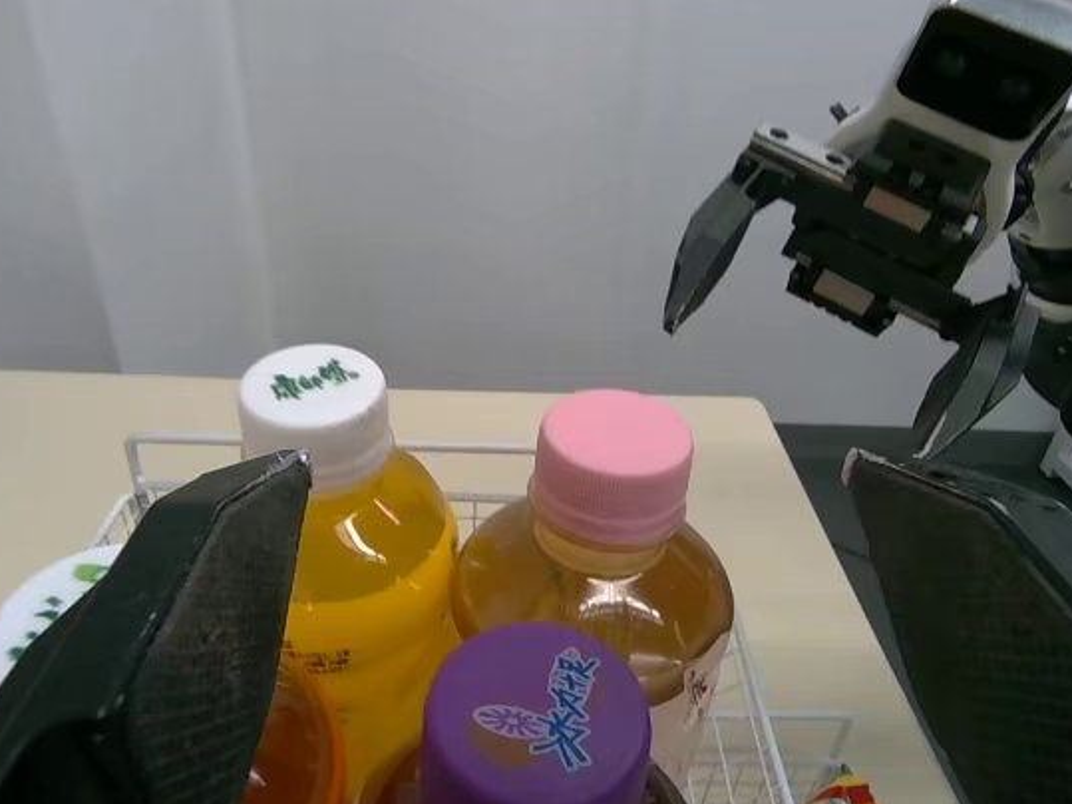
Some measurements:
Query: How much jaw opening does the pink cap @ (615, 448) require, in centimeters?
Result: 3.0 centimeters
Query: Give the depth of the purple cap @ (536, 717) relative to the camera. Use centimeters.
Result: 10.1 centimeters
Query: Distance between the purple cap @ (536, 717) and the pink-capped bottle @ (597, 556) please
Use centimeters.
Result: 5.9 centimeters
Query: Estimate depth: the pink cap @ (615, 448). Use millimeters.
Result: 152 millimeters
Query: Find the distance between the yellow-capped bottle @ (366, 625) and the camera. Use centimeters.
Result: 16.7 centimeters
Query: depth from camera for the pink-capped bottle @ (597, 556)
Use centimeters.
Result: 15.7 centimeters
